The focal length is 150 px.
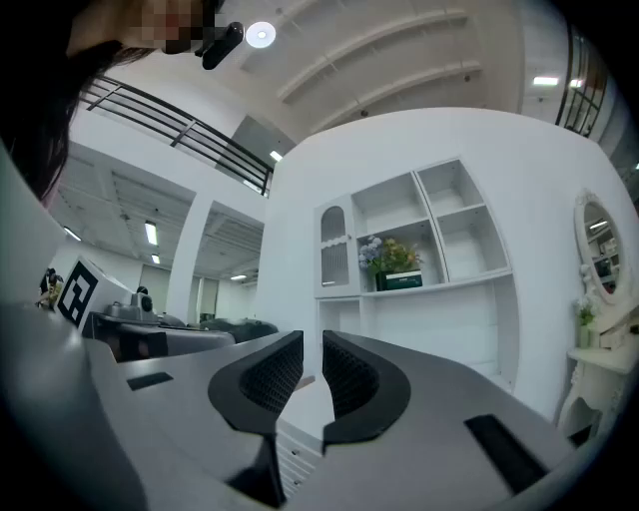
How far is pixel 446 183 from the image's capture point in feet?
2.330

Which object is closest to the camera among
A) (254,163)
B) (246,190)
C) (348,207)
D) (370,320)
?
(370,320)

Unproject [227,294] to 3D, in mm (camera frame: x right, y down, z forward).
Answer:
(-3982, 1744, 5842)

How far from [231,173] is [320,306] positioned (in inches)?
105.83

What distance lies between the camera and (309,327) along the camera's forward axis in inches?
45.89

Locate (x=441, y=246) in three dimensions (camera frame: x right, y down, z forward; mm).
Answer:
(536, -38, 552)

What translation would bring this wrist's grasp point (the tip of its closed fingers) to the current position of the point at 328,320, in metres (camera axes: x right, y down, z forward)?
(0.070, 0.367, 0.803)

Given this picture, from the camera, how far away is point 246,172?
2394 mm

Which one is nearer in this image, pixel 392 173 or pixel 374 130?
pixel 392 173

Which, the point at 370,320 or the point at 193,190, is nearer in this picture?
the point at 370,320

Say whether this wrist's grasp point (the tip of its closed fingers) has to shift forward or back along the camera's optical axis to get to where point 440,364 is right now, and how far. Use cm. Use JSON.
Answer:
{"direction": "back", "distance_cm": 5.7}

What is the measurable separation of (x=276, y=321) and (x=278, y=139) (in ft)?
12.466

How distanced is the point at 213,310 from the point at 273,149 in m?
6.771

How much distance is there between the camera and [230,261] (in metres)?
3.825

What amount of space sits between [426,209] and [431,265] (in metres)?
0.331

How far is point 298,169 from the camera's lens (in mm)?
1973

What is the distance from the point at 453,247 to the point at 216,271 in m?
5.849

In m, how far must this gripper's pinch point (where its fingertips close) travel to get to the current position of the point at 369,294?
0.685

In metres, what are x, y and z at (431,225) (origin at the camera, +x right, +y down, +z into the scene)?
(0.523, -0.138, 0.598)

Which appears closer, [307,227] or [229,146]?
[307,227]

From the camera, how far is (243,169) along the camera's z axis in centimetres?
223.2

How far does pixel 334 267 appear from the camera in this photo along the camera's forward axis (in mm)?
860

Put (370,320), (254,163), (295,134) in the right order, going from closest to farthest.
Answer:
(370,320) → (254,163) → (295,134)

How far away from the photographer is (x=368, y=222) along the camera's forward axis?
105.9cm

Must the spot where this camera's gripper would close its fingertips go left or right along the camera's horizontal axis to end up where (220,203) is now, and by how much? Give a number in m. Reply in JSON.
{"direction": "left", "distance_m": 1.200}

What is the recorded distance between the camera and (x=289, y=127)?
2903 mm

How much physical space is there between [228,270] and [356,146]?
4.951m
